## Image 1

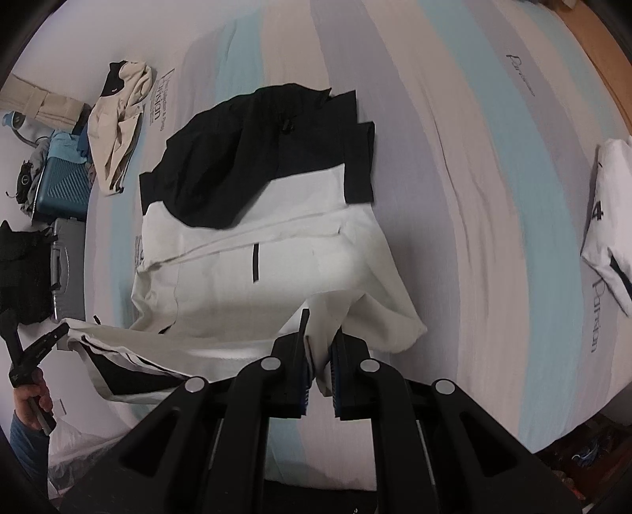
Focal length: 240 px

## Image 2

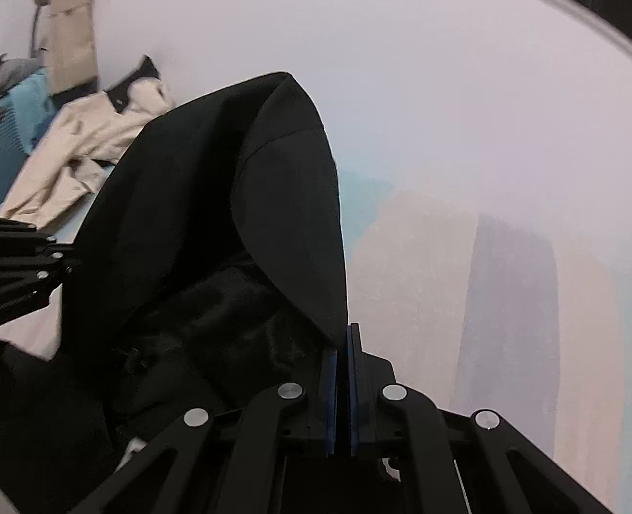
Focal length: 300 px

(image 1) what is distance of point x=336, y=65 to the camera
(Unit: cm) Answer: Roughly 40.2 cm.
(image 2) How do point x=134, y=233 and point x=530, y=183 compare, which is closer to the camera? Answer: It looks like point x=134, y=233 is nearer.
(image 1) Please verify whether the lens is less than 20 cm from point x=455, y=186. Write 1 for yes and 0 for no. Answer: 0
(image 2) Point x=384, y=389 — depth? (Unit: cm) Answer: The camera is 7.4 cm from point x=384, y=389.
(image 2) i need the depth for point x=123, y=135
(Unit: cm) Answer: Depth: 44.1 cm.
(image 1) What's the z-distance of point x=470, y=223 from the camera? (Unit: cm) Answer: Around 31.5 cm.
